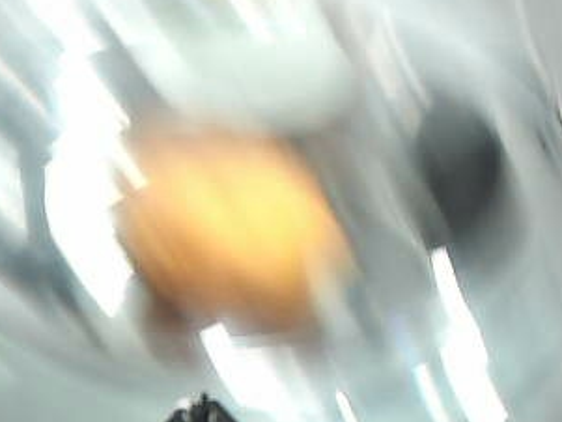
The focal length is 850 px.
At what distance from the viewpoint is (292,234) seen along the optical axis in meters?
0.321

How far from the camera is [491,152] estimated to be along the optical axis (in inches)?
12.73

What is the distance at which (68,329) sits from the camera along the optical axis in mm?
229

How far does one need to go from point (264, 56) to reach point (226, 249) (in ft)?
0.259

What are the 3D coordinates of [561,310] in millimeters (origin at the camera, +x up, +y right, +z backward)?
(-48, 131, -413)

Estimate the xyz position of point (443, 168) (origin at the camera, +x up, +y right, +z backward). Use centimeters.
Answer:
(1.7, 6.7, -36.3)

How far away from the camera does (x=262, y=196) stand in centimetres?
32.8

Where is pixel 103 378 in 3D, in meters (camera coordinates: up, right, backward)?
(-0.046, -0.048, -0.226)

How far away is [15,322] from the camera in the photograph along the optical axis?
0.740 ft

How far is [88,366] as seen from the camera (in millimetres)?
225

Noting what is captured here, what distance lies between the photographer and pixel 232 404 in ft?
0.878

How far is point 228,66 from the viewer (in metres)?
0.267

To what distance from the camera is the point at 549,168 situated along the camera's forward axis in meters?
0.288

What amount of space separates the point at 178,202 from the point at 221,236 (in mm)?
23
